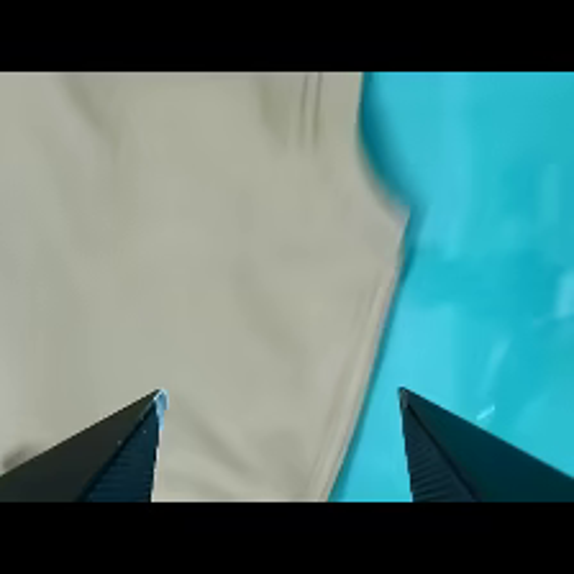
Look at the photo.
In this picture, how far from the camera is the point at (270, 211)?
The depth of the point at (270, 211) is 31.6 cm.
In this picture, how far from the camera is the point at (167, 293)?
The depth of the point at (167, 293) is 34.6 cm.
In this picture, how far from the camera is the point at (365, 203)?
The depth of the point at (365, 203) is 29.8 cm.
